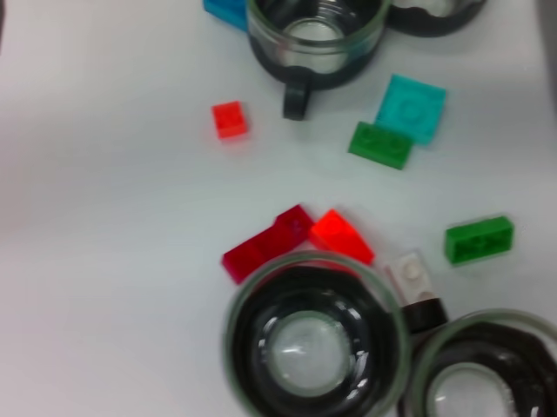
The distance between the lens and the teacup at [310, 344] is 25.3cm.
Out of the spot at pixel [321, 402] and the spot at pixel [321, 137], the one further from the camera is the spot at pixel [321, 137].
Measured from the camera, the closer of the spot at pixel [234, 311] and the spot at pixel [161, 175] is the spot at pixel [234, 311].
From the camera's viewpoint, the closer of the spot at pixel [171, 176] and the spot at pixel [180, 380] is the spot at pixel [180, 380].
